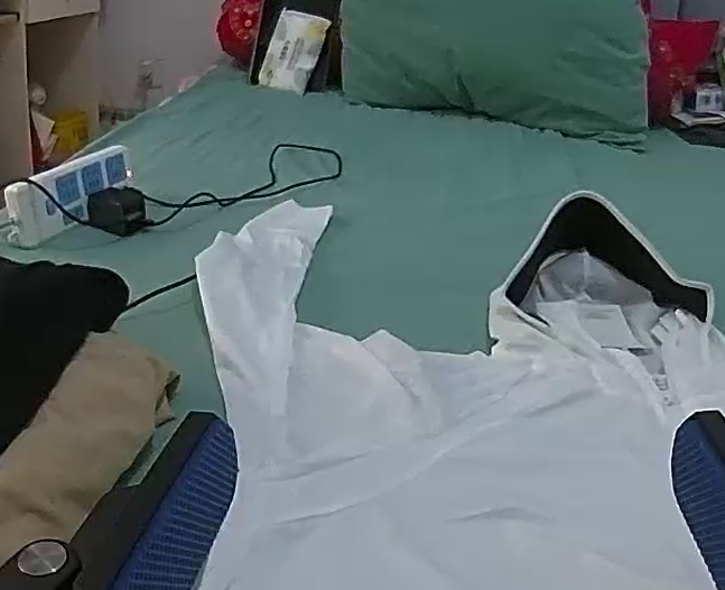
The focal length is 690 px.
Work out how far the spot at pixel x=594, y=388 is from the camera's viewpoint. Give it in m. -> 0.551 m
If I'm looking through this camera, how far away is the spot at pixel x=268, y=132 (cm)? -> 116.8 cm
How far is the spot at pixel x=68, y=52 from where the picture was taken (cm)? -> 188.0 cm
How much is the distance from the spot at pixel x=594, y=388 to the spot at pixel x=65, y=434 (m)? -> 0.406 m
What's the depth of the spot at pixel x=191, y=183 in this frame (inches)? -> 36.7 in
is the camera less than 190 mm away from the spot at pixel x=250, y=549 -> nope
